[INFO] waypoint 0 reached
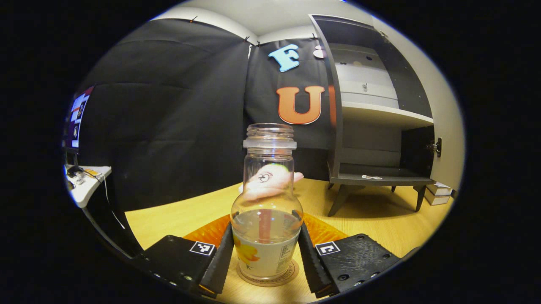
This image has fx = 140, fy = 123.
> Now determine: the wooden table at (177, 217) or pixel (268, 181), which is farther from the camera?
the wooden table at (177, 217)
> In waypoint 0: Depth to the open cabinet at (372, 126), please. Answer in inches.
16.0 inches
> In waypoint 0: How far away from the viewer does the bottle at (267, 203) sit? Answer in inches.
3.7 inches
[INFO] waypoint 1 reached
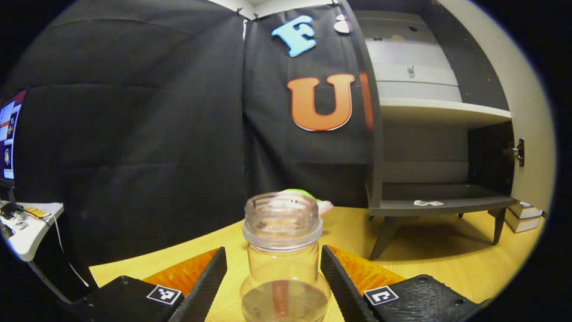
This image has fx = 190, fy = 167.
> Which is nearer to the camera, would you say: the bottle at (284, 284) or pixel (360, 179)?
the bottle at (284, 284)
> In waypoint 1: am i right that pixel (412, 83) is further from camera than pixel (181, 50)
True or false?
false
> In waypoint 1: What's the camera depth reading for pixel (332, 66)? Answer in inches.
29.8 inches
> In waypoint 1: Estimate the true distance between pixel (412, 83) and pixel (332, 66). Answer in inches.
16.5 inches
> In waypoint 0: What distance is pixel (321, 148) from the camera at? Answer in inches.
27.2 inches
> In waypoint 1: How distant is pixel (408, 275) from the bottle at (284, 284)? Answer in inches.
11.3 inches
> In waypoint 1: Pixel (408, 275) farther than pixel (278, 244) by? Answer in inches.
5.1 inches
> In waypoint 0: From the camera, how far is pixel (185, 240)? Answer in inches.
2.5 inches
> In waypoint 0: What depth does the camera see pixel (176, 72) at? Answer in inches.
21.6 inches
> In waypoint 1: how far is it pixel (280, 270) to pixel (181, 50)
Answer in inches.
41.0 inches
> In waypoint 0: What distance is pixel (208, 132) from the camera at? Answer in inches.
28.8 inches
